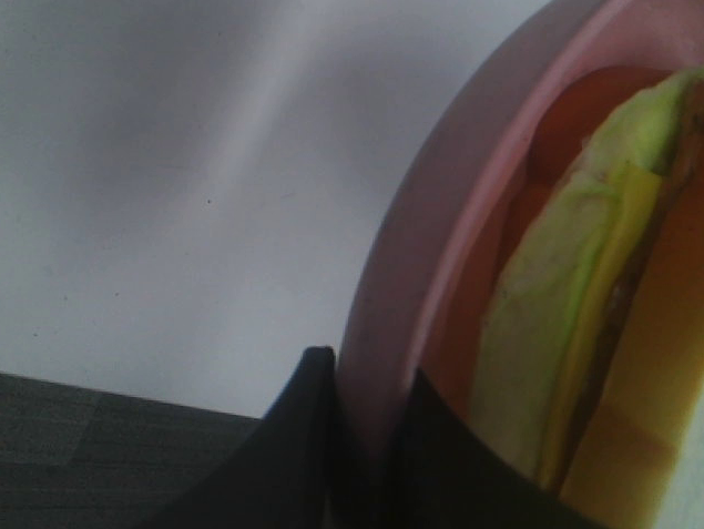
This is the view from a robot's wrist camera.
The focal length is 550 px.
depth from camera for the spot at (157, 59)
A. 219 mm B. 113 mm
A. 219 mm
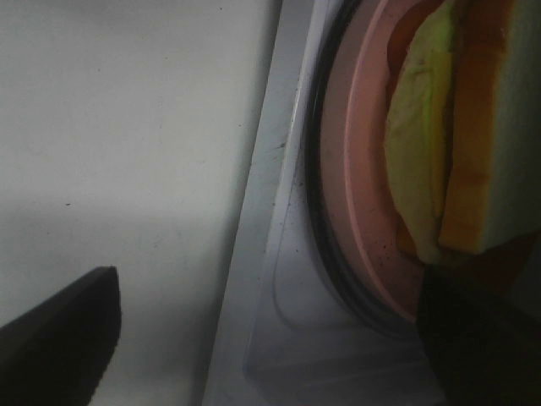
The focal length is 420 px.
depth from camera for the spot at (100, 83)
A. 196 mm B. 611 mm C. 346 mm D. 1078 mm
A. 196 mm
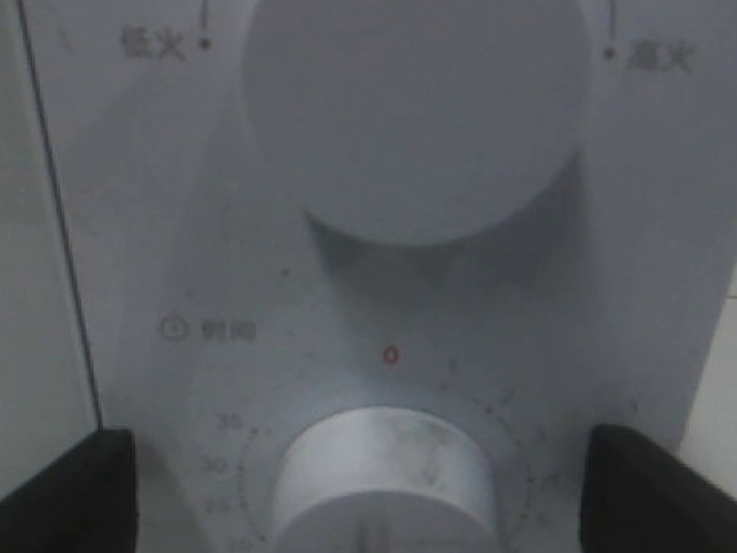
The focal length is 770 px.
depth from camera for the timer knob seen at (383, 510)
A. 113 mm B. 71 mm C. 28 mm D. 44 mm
A. 113 mm
